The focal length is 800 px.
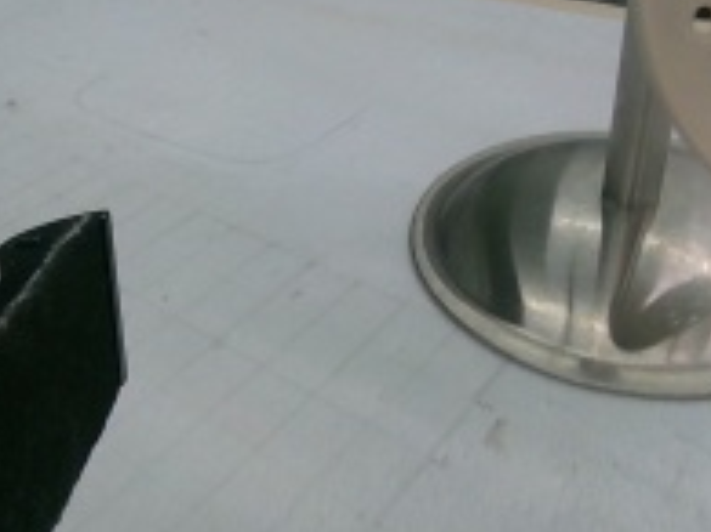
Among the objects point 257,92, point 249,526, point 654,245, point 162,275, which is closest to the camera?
point 249,526

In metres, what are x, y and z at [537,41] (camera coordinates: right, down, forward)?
(0.096, -0.118, 0.412)

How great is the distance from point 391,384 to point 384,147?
0.445 ft

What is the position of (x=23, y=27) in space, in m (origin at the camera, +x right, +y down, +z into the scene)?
(-0.208, -0.150, 0.484)

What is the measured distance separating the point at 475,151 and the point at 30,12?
33.7 centimetres

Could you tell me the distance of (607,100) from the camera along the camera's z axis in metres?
0.356

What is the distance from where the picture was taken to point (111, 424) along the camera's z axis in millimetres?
221

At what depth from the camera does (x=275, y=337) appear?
0.246 metres

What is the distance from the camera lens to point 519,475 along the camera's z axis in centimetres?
20.1

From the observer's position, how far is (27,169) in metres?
0.338

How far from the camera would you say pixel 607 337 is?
0.753 ft

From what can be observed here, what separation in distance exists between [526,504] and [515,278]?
0.263 feet

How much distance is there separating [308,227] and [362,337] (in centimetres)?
6.2

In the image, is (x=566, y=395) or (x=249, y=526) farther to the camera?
(x=566, y=395)

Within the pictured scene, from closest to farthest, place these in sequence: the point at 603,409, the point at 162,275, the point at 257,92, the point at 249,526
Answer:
1. the point at 249,526
2. the point at 603,409
3. the point at 162,275
4. the point at 257,92

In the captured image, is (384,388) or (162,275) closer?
(384,388)

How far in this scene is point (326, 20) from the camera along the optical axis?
45.8 centimetres

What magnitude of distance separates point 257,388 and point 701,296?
131mm

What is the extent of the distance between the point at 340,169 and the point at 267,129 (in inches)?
2.04

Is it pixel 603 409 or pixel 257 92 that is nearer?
pixel 603 409

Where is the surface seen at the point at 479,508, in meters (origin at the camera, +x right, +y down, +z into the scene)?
(0.030, 0.058, 0.194)

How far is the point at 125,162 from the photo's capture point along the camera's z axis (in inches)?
13.33

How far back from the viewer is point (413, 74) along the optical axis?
38.9cm
